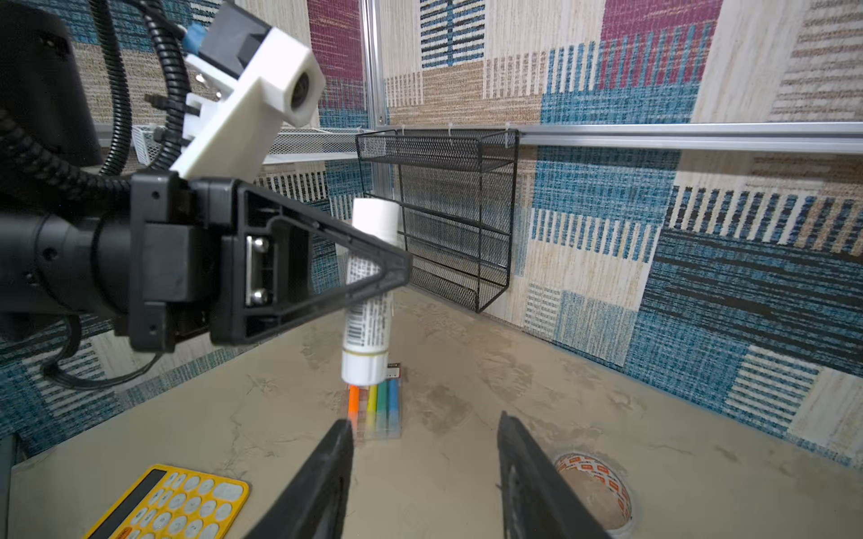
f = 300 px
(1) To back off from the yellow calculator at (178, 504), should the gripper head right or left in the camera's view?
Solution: right
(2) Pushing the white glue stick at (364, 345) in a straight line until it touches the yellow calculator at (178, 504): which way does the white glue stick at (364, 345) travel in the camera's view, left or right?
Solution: left
